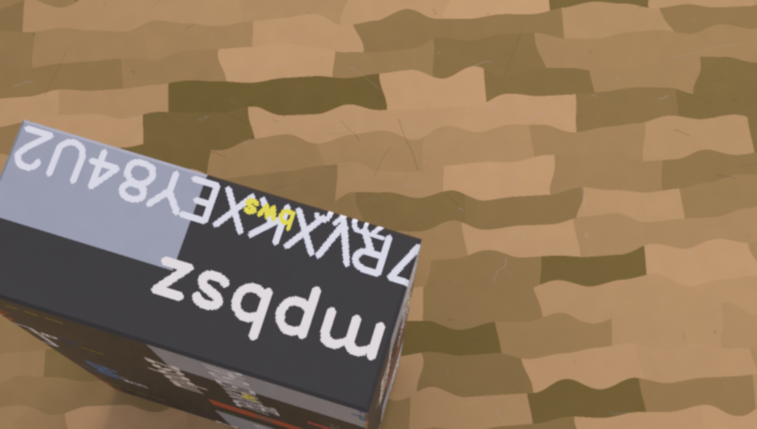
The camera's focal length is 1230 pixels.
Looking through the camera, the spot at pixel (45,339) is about 30.9 cm away.
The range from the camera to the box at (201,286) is 25.1 cm.
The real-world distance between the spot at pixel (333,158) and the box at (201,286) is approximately 19.1 cm.
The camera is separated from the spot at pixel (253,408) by 31.9 cm.
